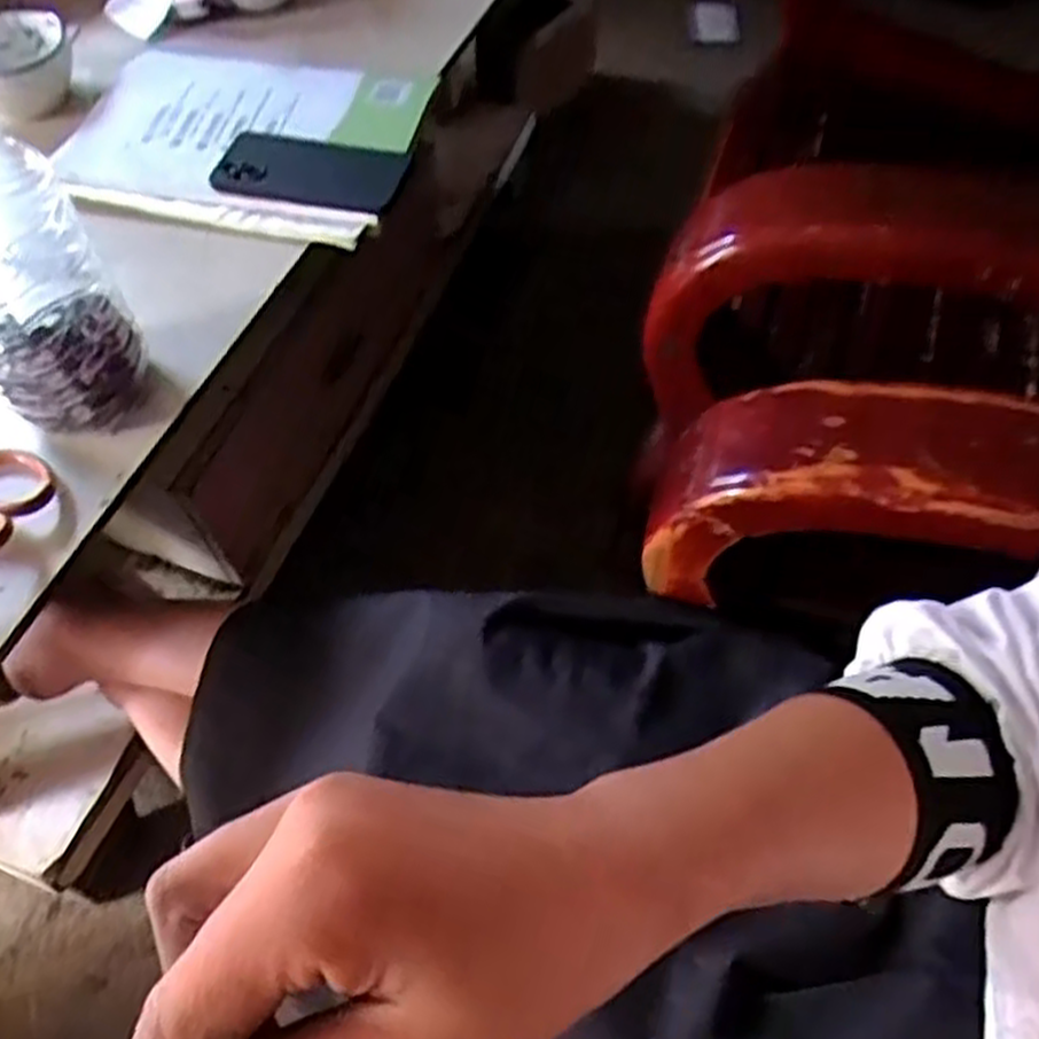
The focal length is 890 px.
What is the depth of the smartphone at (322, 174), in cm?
76.1
